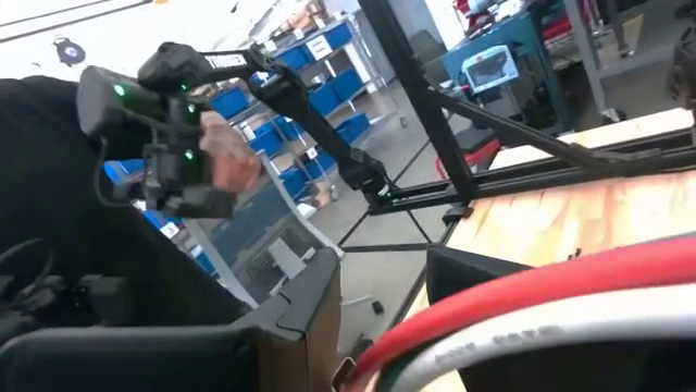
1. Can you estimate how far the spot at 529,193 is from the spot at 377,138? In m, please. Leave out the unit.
4.216
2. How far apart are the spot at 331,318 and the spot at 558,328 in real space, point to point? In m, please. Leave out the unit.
0.046
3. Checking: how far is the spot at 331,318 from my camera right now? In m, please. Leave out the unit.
0.080
